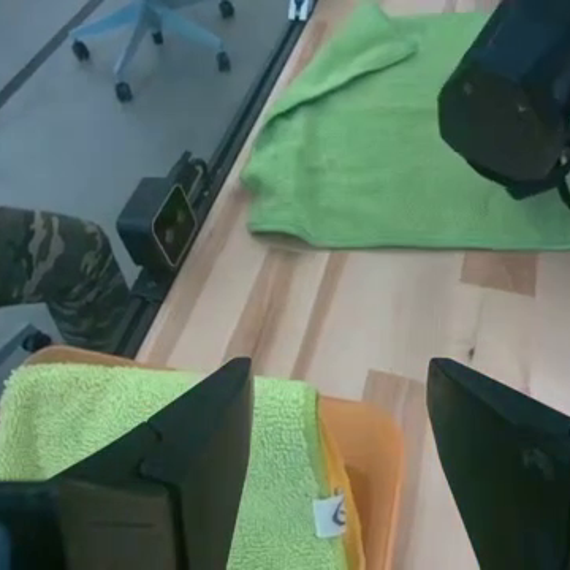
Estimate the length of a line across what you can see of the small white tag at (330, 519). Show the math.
Physical size ~ 1.6 cm
Edges: (330, 497), (330, 537)
Apparent size = 537 - 497 = 40 px
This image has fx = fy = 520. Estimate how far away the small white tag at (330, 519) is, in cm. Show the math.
Distance = focal length * physical size / apparent size = 520 * 1.6 / 40 = 20.8 cm
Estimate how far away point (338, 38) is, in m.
0.500
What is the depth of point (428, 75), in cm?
45.7
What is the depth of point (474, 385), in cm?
8.9
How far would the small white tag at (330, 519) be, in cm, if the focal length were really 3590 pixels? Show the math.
Distance = focal length * physical size / apparent size = 3590 * 1.6 / 40 = 143.6 cm
